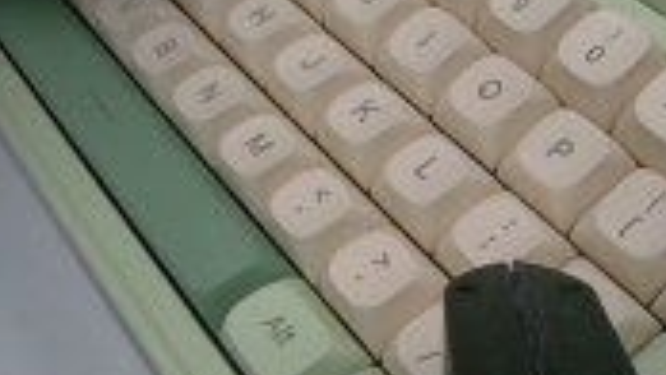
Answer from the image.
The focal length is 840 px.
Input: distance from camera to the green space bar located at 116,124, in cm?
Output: Approx. 17.8 centimeters.
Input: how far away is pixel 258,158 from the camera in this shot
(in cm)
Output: Approx. 16.0 centimeters.
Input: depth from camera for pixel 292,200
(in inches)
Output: Approx. 6.0 inches.
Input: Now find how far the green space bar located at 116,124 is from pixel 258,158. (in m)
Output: Approx. 0.035 meters.
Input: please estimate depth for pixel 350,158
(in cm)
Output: Approx. 15.6 centimeters.
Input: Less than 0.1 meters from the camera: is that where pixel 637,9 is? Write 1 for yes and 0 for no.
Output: 0
